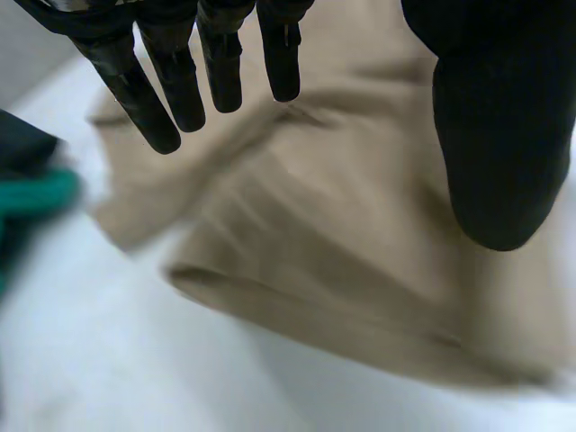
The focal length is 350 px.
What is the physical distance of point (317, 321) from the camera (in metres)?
0.246

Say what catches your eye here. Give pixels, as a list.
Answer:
- creased shorts (342, 226)

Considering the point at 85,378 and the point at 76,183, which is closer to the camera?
the point at 85,378

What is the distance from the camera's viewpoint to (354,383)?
0.728 feet

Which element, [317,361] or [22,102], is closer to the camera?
[317,361]

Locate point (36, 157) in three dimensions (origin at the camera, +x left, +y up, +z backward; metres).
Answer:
(0.268, 0.066, -0.371)

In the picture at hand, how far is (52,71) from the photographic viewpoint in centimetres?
62.5

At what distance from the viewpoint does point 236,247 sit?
0.938 feet

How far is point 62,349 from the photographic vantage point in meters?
0.276

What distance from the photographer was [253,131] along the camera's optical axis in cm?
34.1

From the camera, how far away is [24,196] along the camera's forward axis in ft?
1.089

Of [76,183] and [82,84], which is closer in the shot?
[76,183]

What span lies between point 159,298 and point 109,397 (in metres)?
0.075

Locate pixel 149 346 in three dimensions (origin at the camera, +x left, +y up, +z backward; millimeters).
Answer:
(103, -95, -261)

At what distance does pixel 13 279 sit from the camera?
31.9cm

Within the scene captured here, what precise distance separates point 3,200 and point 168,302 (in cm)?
19.2

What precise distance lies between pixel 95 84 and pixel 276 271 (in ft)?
1.460

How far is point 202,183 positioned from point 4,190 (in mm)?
182
